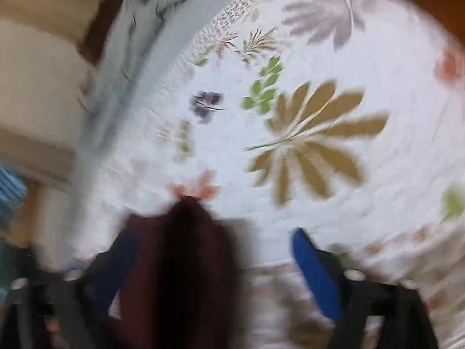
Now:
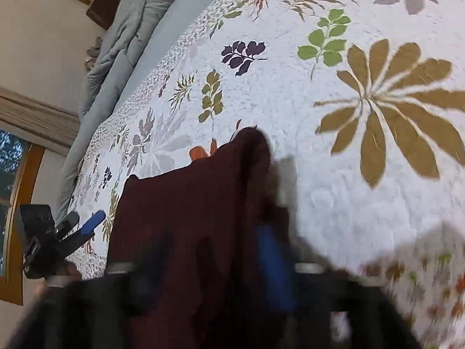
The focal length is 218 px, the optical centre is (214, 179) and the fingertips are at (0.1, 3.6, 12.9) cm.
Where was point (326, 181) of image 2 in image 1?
[250, 206]
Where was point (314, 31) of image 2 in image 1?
[254, 81]
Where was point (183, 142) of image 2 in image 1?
[165, 180]
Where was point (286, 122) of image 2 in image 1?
[229, 164]
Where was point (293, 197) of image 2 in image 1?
[230, 220]
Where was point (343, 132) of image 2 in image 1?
[263, 169]
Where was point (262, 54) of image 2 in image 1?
[218, 104]
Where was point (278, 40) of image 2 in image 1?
[231, 90]
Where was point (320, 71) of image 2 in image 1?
[253, 120]
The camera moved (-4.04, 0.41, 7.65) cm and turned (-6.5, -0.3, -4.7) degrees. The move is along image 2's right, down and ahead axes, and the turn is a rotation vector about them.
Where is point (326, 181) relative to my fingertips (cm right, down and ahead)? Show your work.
Match in image 1: (250, 206)
Lens distortion: too large to triangulate
Depth ≈ 14.0 cm
Right of the camera ≈ 7.9 cm
Down from the camera ≈ 0.1 cm
Offset = (right, down, depth) - fingertips = (7.9, 0.1, 14.0) - (0.1, 3.6, 12.9) = (7.8, -3.5, 1.1) cm
Between the fingers? no
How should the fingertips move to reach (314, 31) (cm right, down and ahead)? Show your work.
Match in image 1: (254, 81)
Lens distortion: too large to triangulate
Depth ≈ 17.1 cm
Right of the camera ≈ 10.4 cm
Down from the camera ≈ -15.5 cm
Offset = (right, down, depth) - fingertips = (10.4, -15.5, 17.1) - (0.1, 3.6, 12.9) = (10.3, -19.1, 4.2) cm
Between the fingers? no
